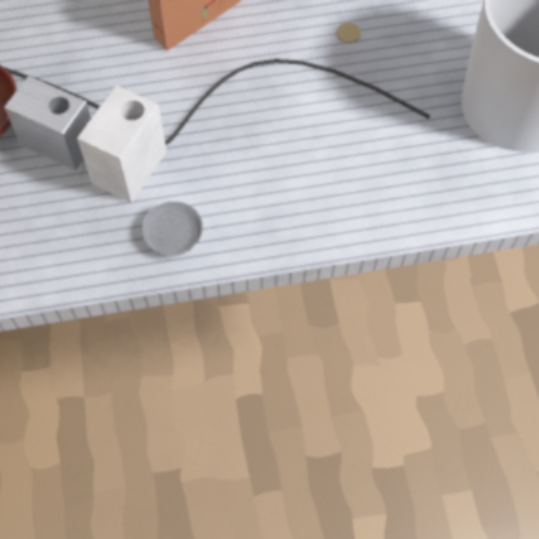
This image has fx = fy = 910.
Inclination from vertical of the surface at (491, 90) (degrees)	3
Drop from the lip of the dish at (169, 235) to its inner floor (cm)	1
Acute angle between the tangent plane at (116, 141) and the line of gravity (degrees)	90
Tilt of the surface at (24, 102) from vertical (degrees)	90
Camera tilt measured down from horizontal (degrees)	65
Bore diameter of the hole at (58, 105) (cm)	2
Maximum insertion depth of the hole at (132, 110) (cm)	2
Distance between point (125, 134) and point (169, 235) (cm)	10
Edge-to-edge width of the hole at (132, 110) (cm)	2
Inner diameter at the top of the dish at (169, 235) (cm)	5
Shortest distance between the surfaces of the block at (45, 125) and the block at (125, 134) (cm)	2
